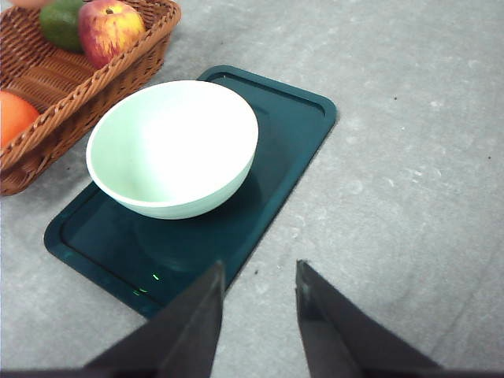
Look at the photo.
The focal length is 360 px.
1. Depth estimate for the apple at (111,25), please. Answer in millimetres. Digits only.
371
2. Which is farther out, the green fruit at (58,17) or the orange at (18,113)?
green fruit
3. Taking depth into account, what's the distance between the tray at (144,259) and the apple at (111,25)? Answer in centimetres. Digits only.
24.9
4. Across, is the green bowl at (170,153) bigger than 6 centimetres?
Yes.
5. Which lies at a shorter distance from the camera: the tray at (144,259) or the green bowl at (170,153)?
tray
